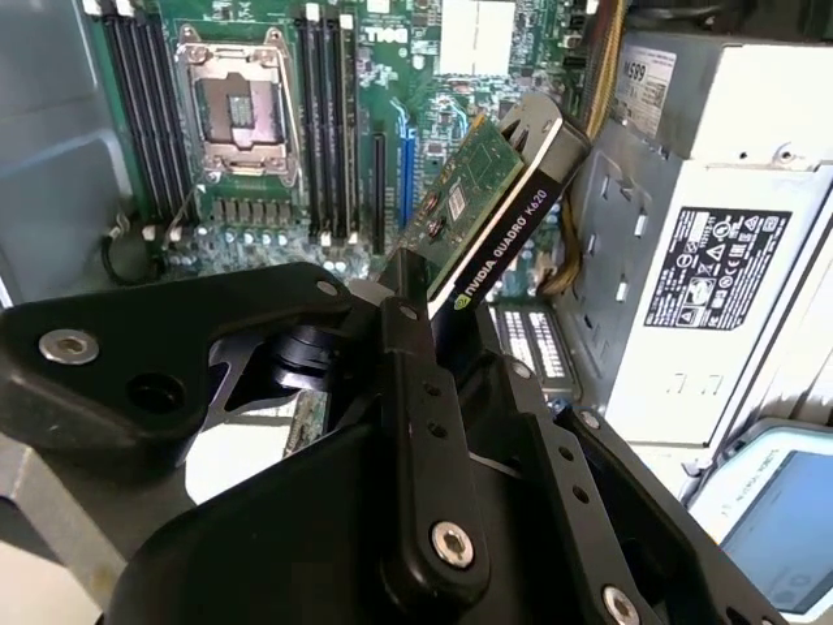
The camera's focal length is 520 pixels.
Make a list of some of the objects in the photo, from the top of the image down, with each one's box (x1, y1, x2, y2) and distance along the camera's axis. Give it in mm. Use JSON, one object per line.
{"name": "green computer motherboard", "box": [92, 0, 584, 279], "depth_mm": 359}
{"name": "metal computer case", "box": [0, 0, 131, 307], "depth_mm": 317}
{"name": "silver power supply", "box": [556, 31, 833, 449], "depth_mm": 227}
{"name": "white device with screen", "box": [690, 419, 833, 624], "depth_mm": 527}

